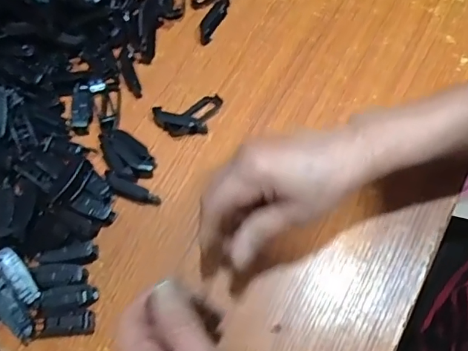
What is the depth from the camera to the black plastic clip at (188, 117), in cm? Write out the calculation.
Opposite edges: (152, 118), (223, 103)
True size parallel to the image plane ≈ 6.8 cm
Size in the image = √((223 - 152)² + (118 - 103)²) = 73 px
Focal length ≈ 470 px
Distance from the camera = focal length × true size / size in the image = 470 × 6.8 / 73 = 43.8 cm
